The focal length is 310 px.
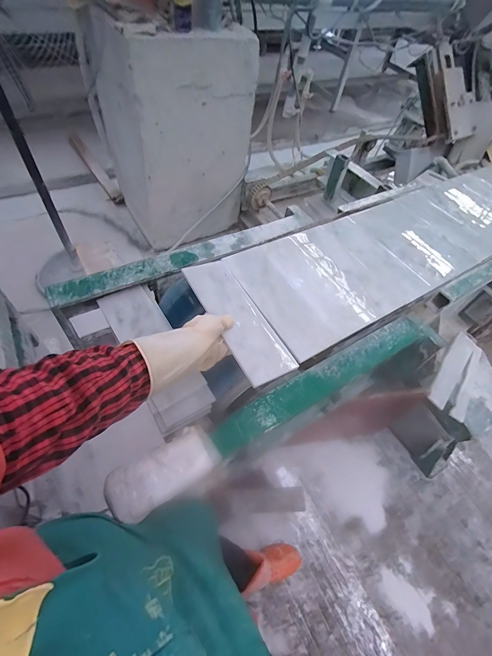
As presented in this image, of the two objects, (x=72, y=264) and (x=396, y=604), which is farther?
(x=72, y=264)

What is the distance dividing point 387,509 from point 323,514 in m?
0.245

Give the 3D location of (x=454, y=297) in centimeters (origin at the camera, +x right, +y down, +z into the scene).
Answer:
(49.3, -7.3, 73.2)

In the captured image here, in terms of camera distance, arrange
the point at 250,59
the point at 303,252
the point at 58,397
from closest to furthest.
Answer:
the point at 58,397
the point at 303,252
the point at 250,59

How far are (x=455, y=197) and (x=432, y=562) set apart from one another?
1.207 metres

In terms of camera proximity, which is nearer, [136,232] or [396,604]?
[396,604]

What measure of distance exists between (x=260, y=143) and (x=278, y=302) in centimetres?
221.5

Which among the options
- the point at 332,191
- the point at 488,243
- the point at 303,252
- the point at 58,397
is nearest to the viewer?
the point at 58,397

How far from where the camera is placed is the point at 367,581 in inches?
39.62

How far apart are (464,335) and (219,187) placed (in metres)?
1.265

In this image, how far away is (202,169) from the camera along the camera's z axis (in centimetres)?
146.1

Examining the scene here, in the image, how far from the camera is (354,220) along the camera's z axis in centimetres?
84.7

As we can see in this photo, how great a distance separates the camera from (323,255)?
754mm

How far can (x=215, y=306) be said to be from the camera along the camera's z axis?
60.4cm

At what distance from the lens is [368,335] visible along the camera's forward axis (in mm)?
674

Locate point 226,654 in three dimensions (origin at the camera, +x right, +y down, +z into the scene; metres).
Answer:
(-0.029, 0.492, 0.470)

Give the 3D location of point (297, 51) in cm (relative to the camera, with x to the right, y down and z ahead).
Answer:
(30.7, -164.4, 180.3)

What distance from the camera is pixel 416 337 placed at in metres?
0.682

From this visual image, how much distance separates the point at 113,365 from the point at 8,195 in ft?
6.721

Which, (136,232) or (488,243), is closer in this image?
(488,243)

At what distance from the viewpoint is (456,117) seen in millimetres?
1157

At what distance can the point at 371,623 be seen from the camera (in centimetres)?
94.8

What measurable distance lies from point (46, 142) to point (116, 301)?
2019 millimetres
